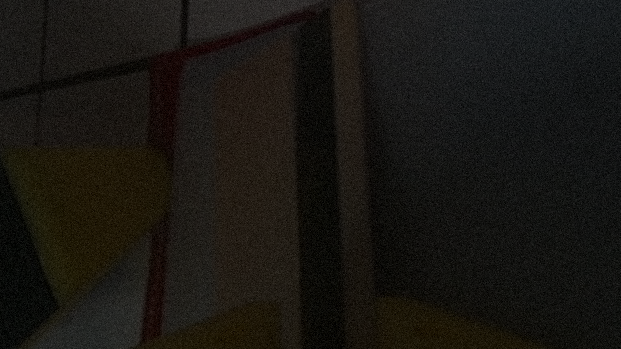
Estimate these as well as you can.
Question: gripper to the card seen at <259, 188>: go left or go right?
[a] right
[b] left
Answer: b

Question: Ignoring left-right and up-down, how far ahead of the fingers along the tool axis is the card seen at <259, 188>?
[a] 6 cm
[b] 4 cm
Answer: b

